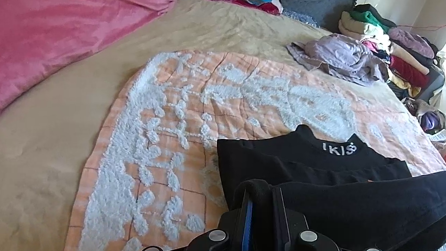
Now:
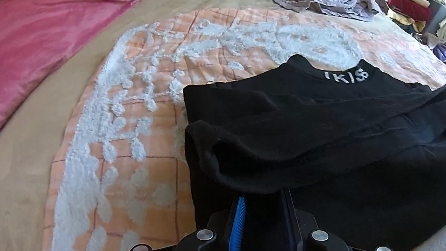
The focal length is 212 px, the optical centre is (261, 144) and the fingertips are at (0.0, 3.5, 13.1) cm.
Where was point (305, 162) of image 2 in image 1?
[300, 208]
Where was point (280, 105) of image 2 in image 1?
[290, 171]
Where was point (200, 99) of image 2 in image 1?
[230, 155]
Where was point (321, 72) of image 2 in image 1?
[320, 143]
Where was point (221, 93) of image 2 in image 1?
[247, 152]
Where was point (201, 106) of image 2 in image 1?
[232, 162]
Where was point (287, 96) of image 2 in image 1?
[296, 164]
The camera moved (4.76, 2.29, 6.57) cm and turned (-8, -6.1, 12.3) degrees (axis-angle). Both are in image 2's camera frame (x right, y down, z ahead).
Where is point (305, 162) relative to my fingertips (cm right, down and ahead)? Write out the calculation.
Same point in image 1: (300, 208)
Lens distortion: too large to triangulate
Depth ≈ 14.3 cm
Right of the camera = (x - centre x) * depth / focal length = (305 - 261) * 14.3 / 212 = 3.0 cm
Down from the camera = (y - centre y) * depth / focal length = (162 - 144) * 14.3 / 212 = 1.2 cm
From the fingertips = (right, down, depth) - fingertips = (3.0, 1.2, 14.3) - (0.0, 3.5, 13.1) = (3.0, -2.3, 1.2) cm
Would closing now pinch that exact spot? no
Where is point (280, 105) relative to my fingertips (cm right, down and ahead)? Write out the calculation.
Same point in image 1: (290, 171)
Lens distortion: small
Without the rotation = (290, 171) rotated by (8, 6.1, -12.3) degrees = (315, 132)
Shift in x = 315 - 280 = 35 px
Pixels from centre = 315 - 261 = 54 px
Depth = (focal length * move right - pixels from centre * move ahead) / shift = (212 * 4.76 - 54 * 6.57) / 35 = (1009.12 - 354.78) / 35 = 654.34 / 35 = 18.7 cm
Right of the camera = (x - centre x) * depth / focal length = (280 - 261) * 18.7 / 212 = 1.7 cm
Down from the camera = (y - centre y) * depth / focal length = (105 - 144) * 18.7 / 212 = -3.4 cm
From the fingertips = (right, down, depth) - fingertips = (1.7, -3.4, 18.7) - (0.0, 3.5, 13.1) = (1.7, -6.9, 5.6) cm
Would closing now pinch that exact spot? no
